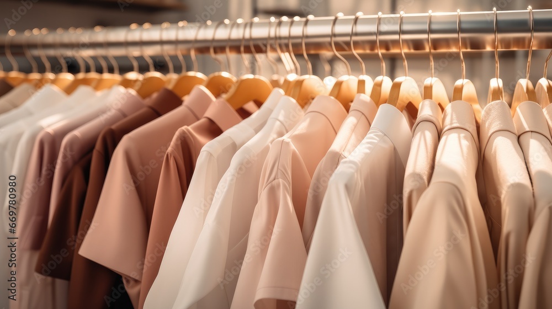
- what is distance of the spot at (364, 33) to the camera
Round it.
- Close to 51 inches.
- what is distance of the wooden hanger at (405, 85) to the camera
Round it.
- Close to 50 inches.
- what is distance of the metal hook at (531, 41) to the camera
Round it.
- Close to 47 inches.
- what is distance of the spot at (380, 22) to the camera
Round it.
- Close to 51 inches.
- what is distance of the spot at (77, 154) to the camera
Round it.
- Close to 53 inches.
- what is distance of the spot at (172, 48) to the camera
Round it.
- Close to 61 inches.
